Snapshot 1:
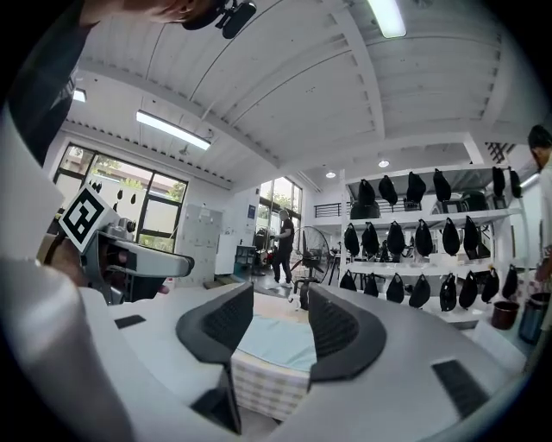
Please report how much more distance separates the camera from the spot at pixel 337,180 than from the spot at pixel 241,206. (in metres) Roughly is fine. 2.5 m
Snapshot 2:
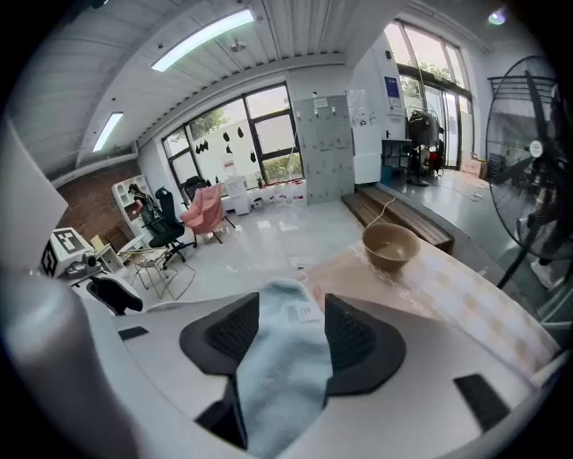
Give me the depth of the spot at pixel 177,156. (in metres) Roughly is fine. 2.9 m
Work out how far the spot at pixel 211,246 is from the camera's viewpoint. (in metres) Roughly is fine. 2.0 m
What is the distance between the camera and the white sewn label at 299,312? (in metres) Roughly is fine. 0.2 m
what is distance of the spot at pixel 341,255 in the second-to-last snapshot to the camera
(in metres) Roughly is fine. 1.1 m
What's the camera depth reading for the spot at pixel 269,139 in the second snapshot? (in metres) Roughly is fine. 2.7 m
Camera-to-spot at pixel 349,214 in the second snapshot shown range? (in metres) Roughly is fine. 2.0 m
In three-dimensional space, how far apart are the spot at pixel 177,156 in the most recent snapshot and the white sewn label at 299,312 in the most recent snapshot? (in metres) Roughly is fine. 4.6 m
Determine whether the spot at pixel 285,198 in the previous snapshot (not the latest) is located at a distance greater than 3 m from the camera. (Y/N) Y
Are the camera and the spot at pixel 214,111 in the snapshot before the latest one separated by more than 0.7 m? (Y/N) Y
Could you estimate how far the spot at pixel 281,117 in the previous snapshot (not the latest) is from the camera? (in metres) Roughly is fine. 1.6 m
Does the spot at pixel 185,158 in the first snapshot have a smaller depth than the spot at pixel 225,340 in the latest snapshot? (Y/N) N
